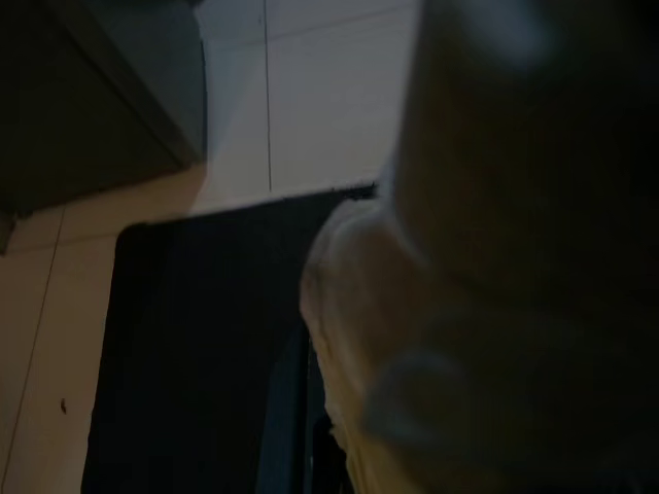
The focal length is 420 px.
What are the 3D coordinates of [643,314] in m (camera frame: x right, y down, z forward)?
(0.055, 0.012, 0.072)

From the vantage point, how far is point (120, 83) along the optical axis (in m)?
0.724

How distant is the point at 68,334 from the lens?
84.9 cm

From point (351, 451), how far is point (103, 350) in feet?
2.940

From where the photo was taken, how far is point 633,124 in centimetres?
7.5

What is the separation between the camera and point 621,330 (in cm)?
7.1

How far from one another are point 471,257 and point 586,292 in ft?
0.070

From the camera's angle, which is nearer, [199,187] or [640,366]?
[640,366]

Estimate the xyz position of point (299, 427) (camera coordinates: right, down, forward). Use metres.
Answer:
(-0.005, 0.027, 0.061)

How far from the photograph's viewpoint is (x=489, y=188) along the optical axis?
0.269ft

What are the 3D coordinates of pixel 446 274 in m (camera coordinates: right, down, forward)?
(0.022, 0.006, 0.079)

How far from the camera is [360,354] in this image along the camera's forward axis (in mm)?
71

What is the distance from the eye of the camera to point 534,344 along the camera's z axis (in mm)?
71

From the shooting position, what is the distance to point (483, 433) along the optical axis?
6.4 cm

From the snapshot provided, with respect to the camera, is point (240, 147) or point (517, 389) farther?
point (240, 147)

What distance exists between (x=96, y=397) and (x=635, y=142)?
0.922 metres

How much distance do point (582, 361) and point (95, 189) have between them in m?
1.082

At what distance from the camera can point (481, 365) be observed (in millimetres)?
69

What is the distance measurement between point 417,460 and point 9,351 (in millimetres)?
1063

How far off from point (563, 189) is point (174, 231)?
2.979 ft
